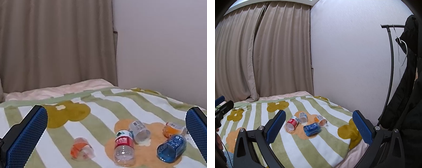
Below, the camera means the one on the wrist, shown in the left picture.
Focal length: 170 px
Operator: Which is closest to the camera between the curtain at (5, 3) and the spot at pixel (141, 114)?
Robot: spot at pixel (141, 114)
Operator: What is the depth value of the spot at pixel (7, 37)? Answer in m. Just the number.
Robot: 0.876
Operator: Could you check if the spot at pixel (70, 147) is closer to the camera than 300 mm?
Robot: nope
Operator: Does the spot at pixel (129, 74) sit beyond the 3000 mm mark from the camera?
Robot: nope
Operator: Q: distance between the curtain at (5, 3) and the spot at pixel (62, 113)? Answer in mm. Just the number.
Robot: 757
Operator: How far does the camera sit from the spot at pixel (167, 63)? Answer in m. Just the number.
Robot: 0.940
